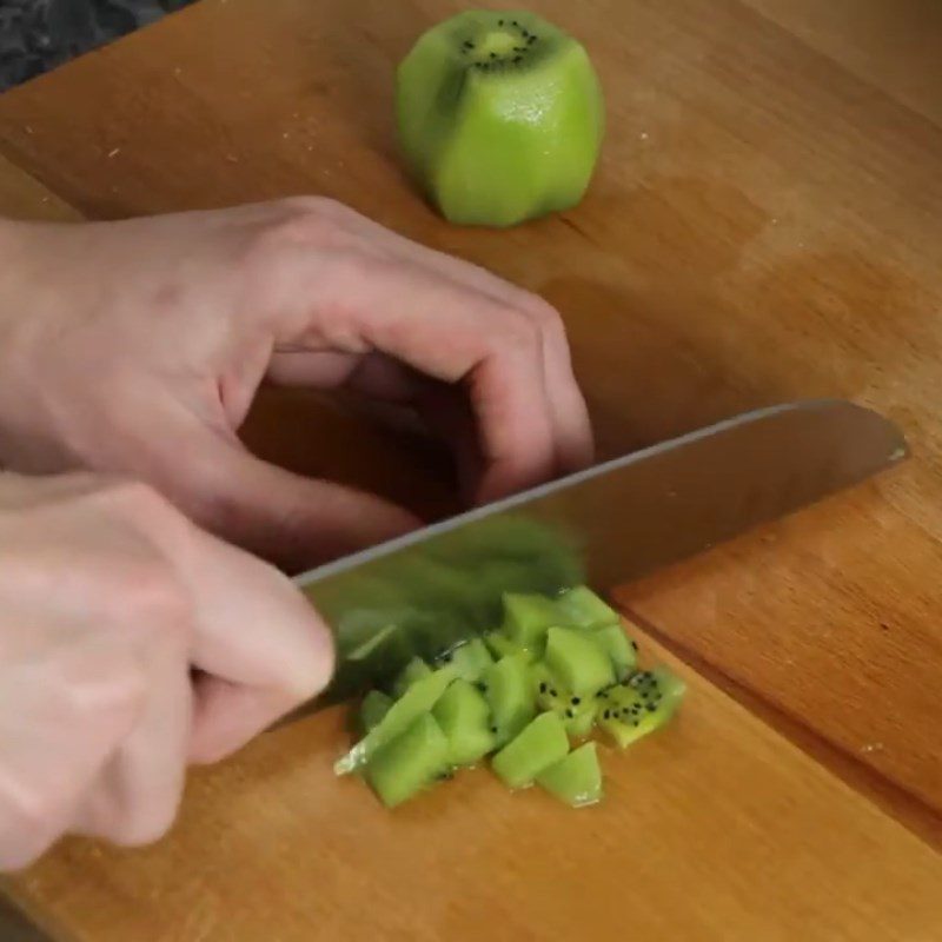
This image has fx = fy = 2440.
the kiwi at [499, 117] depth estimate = 0.639m
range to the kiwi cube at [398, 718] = 0.545m
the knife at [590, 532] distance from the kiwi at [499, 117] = 0.134m
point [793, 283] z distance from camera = 0.640m
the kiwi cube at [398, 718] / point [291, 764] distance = 0.026m
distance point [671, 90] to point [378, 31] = 0.087m
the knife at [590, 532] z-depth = 0.560m
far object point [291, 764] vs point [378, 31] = point [378, 31]
